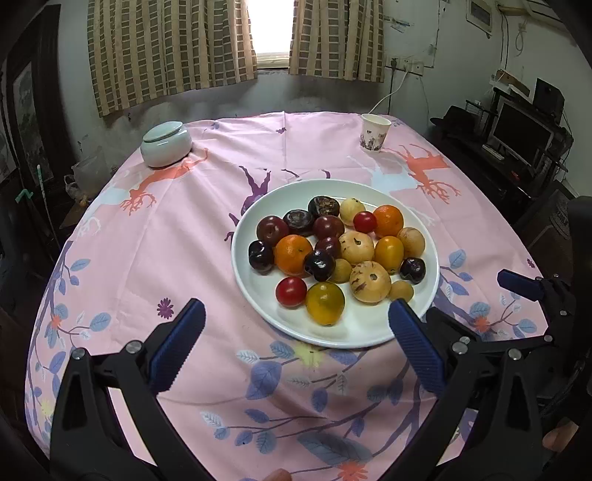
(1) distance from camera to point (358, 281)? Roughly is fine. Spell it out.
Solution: Twenty-two centimetres.
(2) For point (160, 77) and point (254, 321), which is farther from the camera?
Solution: Point (160, 77).
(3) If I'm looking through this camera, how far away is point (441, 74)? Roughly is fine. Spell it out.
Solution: Ninety centimetres.
